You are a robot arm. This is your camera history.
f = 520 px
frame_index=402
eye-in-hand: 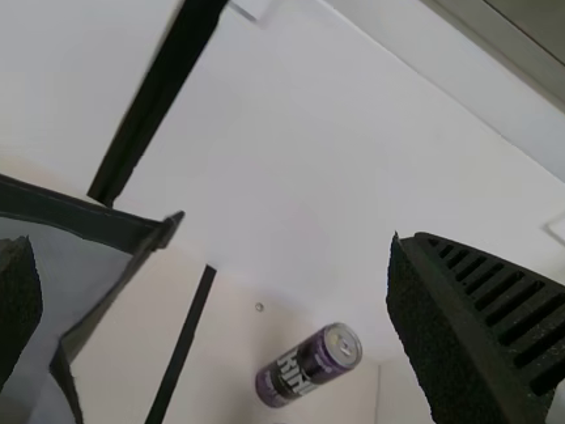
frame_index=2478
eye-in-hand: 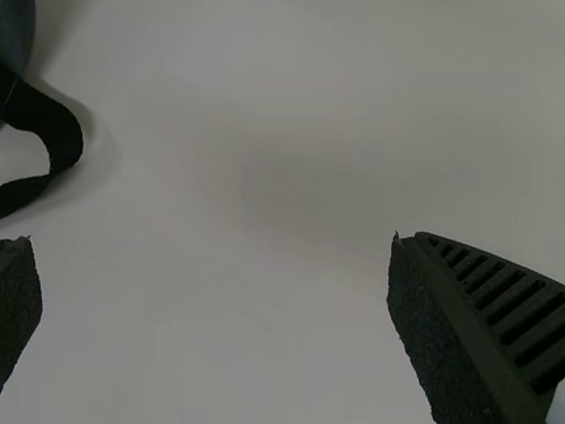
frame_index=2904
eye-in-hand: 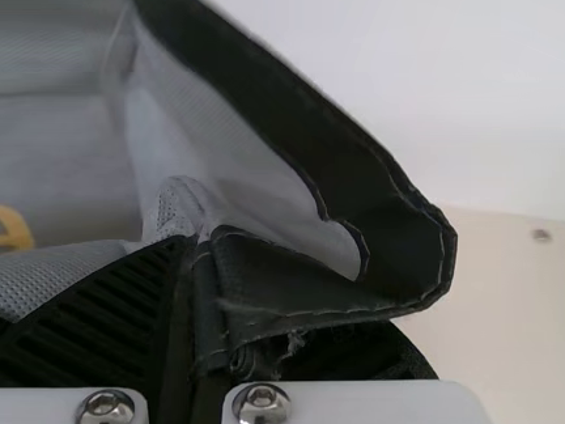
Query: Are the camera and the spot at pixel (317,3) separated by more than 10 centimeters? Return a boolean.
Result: True
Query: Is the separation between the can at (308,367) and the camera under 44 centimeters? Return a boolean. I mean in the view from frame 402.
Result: False
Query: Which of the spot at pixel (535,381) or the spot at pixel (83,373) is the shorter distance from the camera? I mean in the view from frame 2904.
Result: The spot at pixel (83,373), I think.
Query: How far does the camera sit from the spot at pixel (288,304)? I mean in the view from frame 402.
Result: It's about 76.7 centimeters away.
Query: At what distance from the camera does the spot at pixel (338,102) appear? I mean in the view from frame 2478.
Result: About 26.9 centimeters.
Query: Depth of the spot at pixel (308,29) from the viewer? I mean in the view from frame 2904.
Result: Maybe 36.1 centimeters.
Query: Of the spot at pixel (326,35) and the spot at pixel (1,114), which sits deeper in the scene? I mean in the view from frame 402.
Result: Farther: the spot at pixel (1,114)
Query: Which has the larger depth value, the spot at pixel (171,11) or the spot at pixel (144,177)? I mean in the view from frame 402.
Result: The farther one is the spot at pixel (144,177).
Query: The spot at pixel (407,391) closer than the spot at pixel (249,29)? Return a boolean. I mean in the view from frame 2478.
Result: True
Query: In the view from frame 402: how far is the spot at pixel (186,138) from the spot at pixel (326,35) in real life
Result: They're about 20.3 centimeters apart.
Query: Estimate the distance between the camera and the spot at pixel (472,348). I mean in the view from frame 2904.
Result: 42.3 centimeters, roughly.
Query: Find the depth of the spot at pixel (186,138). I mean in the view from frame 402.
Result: Roughly 60.0 centimeters from the viewpoint.
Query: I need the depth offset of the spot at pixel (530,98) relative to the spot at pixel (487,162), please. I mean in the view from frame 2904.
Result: That's about -6.0 centimeters.
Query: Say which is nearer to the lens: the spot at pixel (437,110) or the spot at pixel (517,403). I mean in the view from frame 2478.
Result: Closer: the spot at pixel (517,403)
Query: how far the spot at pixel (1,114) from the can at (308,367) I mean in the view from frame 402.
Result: Just about 48.8 centimeters.
